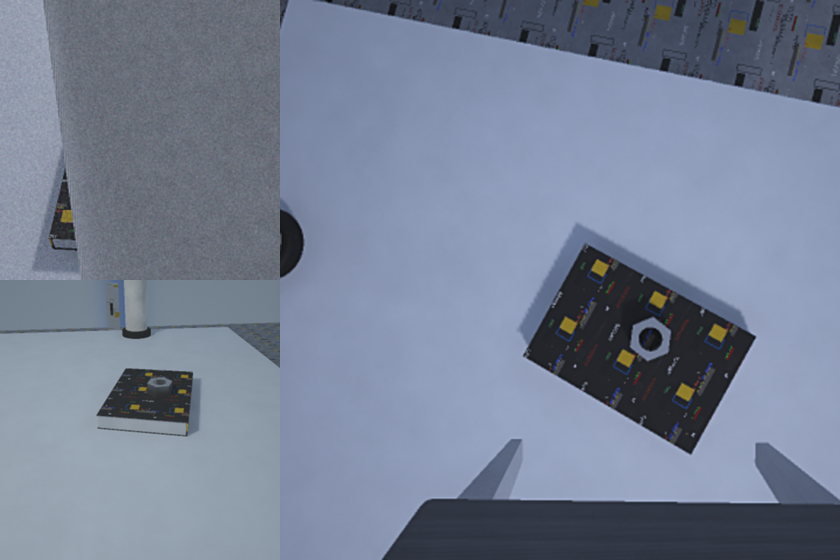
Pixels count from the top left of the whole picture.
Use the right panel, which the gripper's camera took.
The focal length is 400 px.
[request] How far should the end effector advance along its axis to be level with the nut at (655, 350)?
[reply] 11.1 in in the pointing direction.
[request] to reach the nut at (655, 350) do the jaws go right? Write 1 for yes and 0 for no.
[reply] 1
